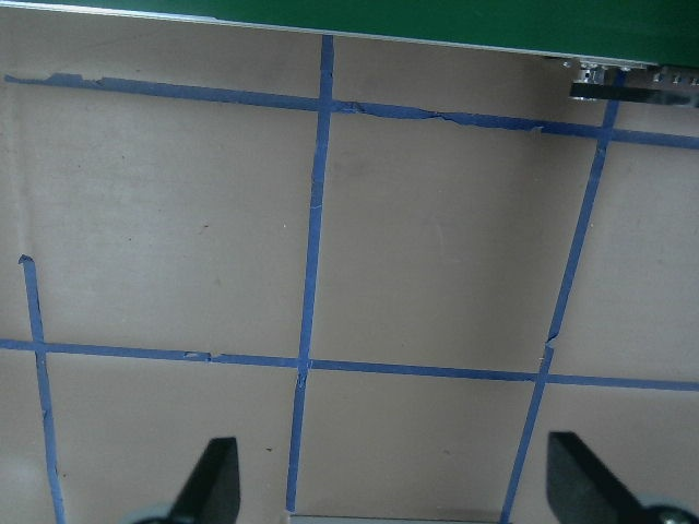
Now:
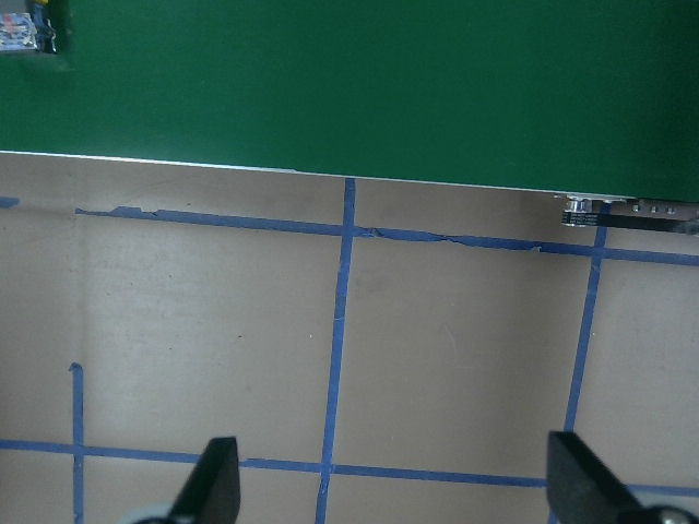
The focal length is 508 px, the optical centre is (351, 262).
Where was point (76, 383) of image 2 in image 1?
[29, 277]
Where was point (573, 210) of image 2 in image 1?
[584, 80]
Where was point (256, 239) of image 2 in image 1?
[219, 114]
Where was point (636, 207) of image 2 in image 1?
[657, 77]
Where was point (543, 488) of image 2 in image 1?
[525, 382]
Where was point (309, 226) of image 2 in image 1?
[280, 99]
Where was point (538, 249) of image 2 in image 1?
[540, 129]
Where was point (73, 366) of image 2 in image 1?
[23, 258]
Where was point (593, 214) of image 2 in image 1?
[606, 86]
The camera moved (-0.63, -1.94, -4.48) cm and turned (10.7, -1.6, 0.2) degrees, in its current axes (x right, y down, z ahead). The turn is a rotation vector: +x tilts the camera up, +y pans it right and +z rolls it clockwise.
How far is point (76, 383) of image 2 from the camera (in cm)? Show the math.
Match in image 1: (29, 277)
Lens distortion: small
Corrected for the turn = (29, 277) rotated by (-10.7, 1.6, -0.2) degrees = (42, 374)
Parallax in x = 42 - 76 = -34 px
Pixels from centre = 42 - 351 = -309 px
Depth = (focal length * move right - pixels from centre * move ahead) / parallax = (508 * (-0.63) - (-309) * (-4.48)) / (-34) = (-320.04 - 1384.32) / (-34) = -1704.36 / (-34) = 50.1 cm
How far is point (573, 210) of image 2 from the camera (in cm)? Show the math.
Match in image 1: (584, 80)
Lens distortion: small
Corrected for the turn = (584, 80) rotated by (-10.7, 1.6, -0.2) degrees = (589, 179)
Parallax in y = 179 - 210 = -31 px
Pixels from centre = 179 - 262 = -83 px
Depth = (focal length * move down - pixels from centre * move ahead) / parallax = (508 * (-1.94) - (-83) * (-4.48)) / (-31) = (-985.52 - 371.84) / (-31) = -1357.36 / (-31) = 43.8 cm
